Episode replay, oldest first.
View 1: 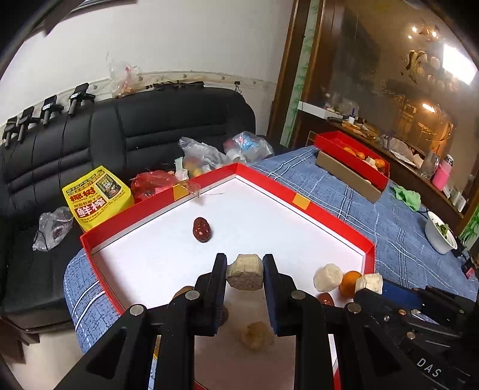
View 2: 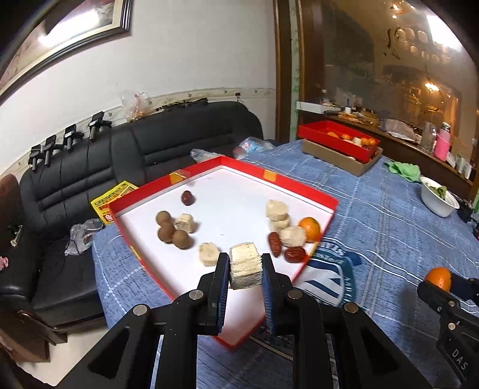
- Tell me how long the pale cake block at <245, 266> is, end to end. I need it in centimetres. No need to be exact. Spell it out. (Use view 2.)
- three centimetres
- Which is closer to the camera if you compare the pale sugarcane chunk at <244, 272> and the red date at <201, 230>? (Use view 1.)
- the pale sugarcane chunk
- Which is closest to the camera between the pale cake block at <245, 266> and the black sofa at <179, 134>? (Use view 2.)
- the pale cake block
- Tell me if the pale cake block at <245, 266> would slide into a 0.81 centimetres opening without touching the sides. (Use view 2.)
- no
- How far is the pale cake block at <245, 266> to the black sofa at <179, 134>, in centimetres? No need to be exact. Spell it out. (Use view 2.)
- one hundred twelve centimetres
